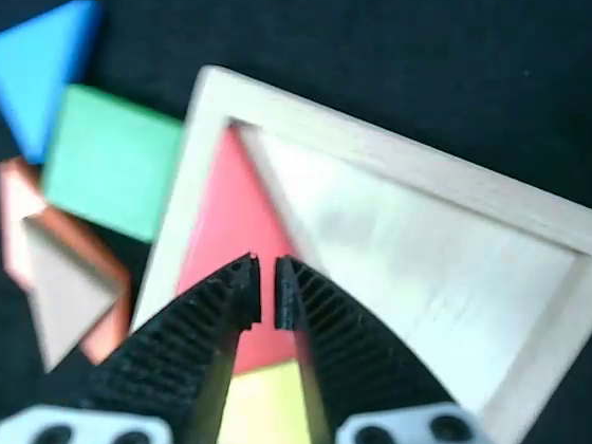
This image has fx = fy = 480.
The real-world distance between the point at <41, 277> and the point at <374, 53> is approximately 12 centimetres.
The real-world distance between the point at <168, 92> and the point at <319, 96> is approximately 4 centimetres.
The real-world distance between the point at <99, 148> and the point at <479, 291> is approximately 12 centimetres.
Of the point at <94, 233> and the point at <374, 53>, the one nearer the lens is the point at <374, 53>.
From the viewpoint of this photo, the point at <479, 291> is 15 centimetres away.
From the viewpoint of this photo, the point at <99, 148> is 13 centimetres away.
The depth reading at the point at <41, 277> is 14 centimetres.
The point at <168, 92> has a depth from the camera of 14 centimetres.
